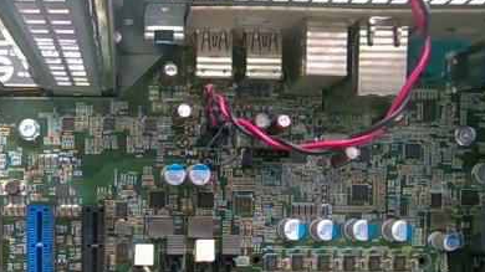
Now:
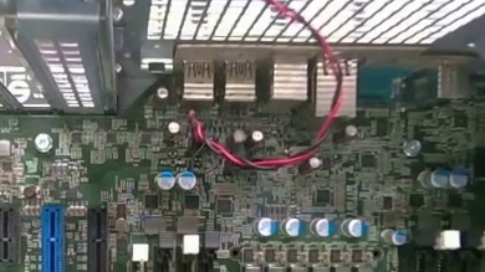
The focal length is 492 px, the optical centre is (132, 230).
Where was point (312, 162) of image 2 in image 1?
[350, 152]
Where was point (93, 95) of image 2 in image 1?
[88, 70]
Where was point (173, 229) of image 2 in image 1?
[183, 232]
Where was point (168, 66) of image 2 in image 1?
[178, 35]
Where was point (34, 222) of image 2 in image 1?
[18, 224]
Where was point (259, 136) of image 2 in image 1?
[286, 120]
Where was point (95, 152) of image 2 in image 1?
[90, 140]
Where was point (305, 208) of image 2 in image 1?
[338, 207]
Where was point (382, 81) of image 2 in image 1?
[432, 56]
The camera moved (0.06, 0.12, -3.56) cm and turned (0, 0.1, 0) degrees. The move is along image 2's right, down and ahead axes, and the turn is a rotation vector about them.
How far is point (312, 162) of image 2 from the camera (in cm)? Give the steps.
In image 1: (350, 152)
Lens distortion: small
Corrected for the turn = (350, 152) rotated by (0, -0.1, 0) degrees = (349, 152)
Parallax in x = 349 - 312 = 37 px
Pixels from centre = 349 - 132 = 217 px
Depth = (focal length × move right - pixels from centre × move ahead) / parallax = (492 × 0.06 - 217 × (-3.56)) / 37 = (29.52 - (-772.52)) / 37 = 802.04 / 37 = 21.7 cm
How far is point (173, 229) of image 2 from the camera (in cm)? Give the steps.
In image 1: (183, 232)
Lens distortion: small
Corrected for the turn = (183, 232) rotated by (0, -0.1, 0) degrees = (182, 232)
Parallax in x = 182 - 173 = 9 px, too small to triangulate
Estimated depth ≈ 22.7 cm
